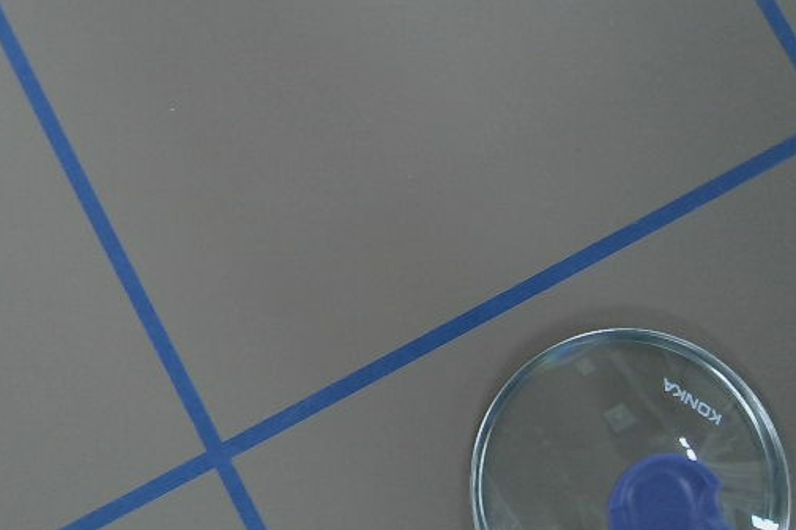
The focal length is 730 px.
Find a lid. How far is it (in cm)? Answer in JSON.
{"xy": [626, 450], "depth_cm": 41.0}
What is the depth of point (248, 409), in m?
0.416
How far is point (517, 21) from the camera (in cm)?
42.8
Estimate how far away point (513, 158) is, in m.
0.423
